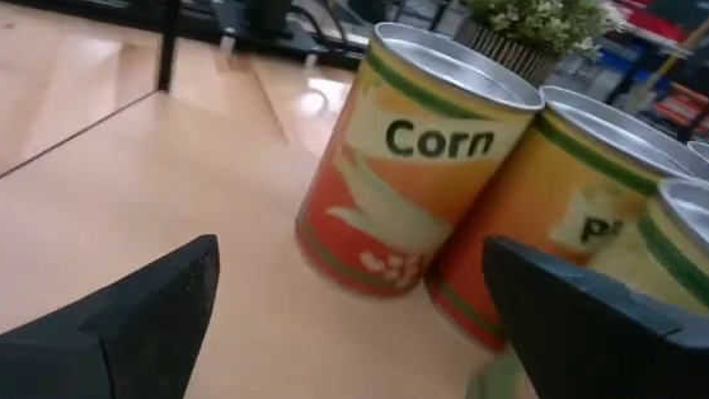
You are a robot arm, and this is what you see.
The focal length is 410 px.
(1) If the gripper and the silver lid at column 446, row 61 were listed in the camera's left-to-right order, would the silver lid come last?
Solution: Yes.
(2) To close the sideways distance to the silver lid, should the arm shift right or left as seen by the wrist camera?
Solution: Right.
